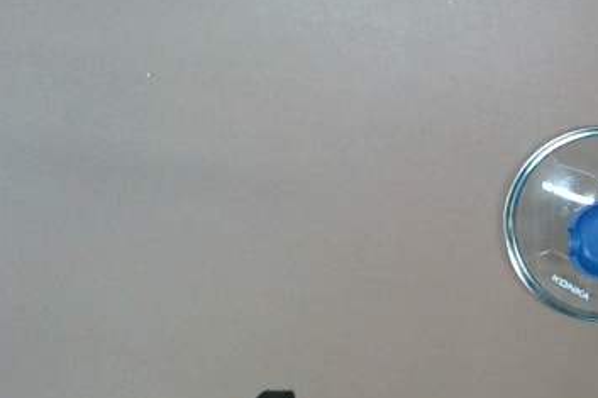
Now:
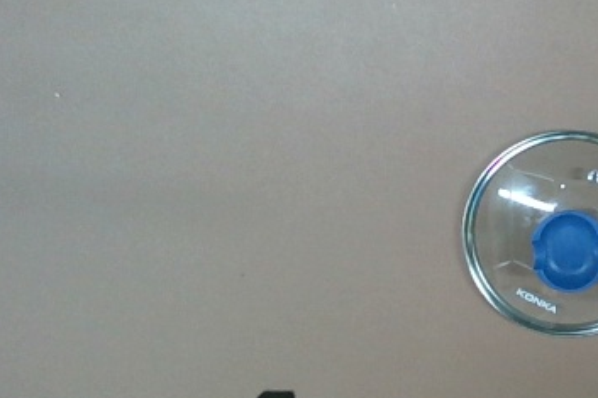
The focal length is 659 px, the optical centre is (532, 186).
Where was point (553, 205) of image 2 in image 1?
[591, 198]
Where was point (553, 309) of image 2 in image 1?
[586, 296]
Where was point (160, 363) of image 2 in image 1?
[221, 324]
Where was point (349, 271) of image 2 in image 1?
[397, 250]
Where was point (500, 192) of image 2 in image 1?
[542, 183]
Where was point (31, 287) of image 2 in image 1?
[114, 247]
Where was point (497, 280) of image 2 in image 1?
[536, 267]
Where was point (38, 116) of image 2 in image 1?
[129, 92]
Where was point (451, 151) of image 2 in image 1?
[497, 141]
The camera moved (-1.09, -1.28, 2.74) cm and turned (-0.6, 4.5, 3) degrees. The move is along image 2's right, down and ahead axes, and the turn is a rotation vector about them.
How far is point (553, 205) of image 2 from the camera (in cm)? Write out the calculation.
In image 1: (591, 198)
Lens distortion: small
Corrected for the turn = (591, 198) rotated by (0.6, -4.5, -3) degrees = (539, 189)
Parallax in y = 189 - 205 = -16 px
Pixels from centre = 189 - 186 = 3 px
Depth = (focal length * move down - pixels from centre * move ahead) / parallax = (659 * (-1.28) - 3 * 2.74) / (-16) = (-843.52 - 8.22) / (-16) = -851.74 / (-16) = 53.2 cm
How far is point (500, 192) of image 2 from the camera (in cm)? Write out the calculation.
In image 1: (542, 183)
Lens distortion: small
Corrected for the turn = (542, 183) rotated by (0.6, -4.5, -3) degrees = (490, 177)
Parallax in y = 177 - 192 = -15 px
Pixels from centre = 177 - 186 = -9 px
Depth = (focal length * move down - pixels from centre * move ahead) / parallax = (659 * (-1.28) - (-9) * 2.74) / (-15) = (-843.52 - (-24.66)) / (-15) = -818.86 / (-15) = 54.6 cm
